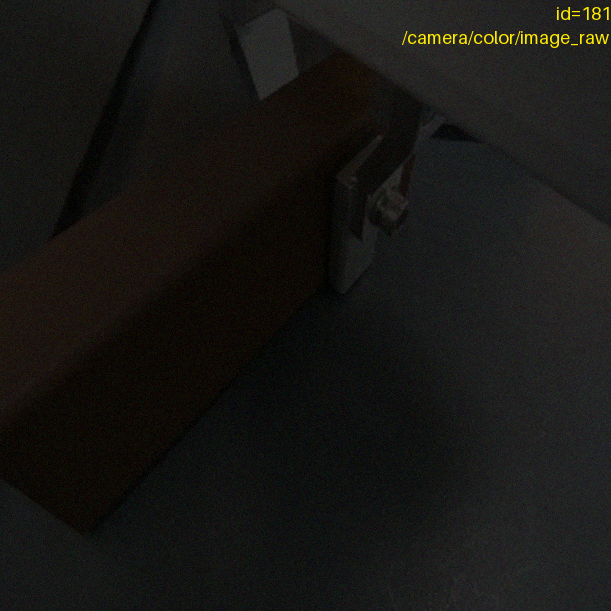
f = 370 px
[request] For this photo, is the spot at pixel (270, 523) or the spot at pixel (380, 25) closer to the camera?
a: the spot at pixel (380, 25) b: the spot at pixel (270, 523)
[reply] a
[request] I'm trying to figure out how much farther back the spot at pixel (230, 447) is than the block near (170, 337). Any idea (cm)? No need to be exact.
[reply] 2 cm
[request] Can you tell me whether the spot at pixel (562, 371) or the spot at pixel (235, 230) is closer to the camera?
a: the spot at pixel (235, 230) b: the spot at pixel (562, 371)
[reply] a
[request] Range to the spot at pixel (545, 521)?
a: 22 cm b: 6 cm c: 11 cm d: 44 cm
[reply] c
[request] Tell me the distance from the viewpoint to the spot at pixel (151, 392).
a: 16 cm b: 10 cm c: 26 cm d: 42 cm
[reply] b
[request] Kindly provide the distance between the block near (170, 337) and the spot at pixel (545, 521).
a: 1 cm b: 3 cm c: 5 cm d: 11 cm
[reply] d
